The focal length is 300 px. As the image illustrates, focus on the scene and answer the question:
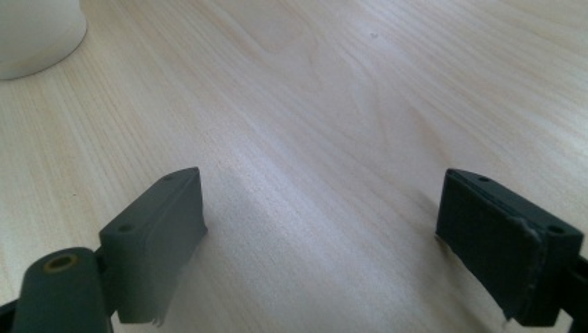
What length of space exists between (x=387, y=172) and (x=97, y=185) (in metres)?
0.110

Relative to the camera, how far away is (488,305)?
9.4 centimetres

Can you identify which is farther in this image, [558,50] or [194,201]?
[558,50]

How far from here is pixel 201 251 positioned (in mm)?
102

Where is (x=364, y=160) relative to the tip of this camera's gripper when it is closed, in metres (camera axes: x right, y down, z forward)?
(0.019, -0.009, 0.006)

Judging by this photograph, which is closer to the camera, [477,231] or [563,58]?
[477,231]

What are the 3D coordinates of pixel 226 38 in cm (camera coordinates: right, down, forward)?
(-3.4, -6.4, 15.2)

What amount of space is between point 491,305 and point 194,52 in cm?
15.8

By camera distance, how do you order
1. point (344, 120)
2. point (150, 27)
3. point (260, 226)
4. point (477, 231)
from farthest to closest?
point (150, 27) → point (344, 120) → point (260, 226) → point (477, 231)

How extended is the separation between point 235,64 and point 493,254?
0.410 feet

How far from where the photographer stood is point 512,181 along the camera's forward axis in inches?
4.48

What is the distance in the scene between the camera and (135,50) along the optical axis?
0.148 metres

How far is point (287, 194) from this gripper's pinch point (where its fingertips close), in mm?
12

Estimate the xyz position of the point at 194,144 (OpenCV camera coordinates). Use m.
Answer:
(-0.040, -0.009, 0.122)

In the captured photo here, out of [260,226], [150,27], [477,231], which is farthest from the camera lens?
[150,27]

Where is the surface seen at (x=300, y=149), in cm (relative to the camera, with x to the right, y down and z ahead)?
(0.3, -0.7, 12.1)

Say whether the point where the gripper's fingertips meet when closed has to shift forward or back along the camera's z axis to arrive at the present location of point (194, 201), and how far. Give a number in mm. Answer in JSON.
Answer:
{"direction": "back", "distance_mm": 26}

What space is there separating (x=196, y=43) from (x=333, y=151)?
0.295 ft

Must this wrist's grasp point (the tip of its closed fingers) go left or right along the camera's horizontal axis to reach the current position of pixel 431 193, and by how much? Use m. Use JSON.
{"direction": "right", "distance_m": 0.043}

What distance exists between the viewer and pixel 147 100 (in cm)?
13.3

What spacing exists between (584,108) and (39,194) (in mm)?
224

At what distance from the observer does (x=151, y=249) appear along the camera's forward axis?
6.2 centimetres

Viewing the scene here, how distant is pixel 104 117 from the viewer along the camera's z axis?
128mm

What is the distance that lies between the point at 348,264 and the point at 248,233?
3.5 centimetres

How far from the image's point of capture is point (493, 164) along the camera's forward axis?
117mm

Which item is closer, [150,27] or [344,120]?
[344,120]

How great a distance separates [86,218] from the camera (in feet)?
0.351
